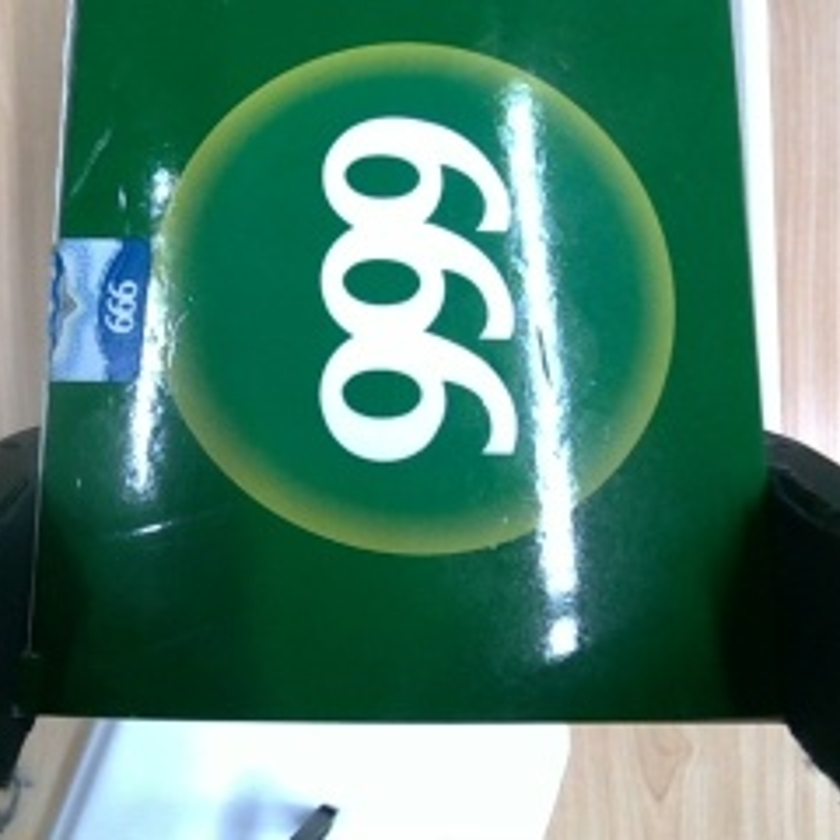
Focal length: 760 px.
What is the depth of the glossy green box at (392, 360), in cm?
8.3
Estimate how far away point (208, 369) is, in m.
0.082
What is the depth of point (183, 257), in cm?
8.4
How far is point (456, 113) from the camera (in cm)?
8.5
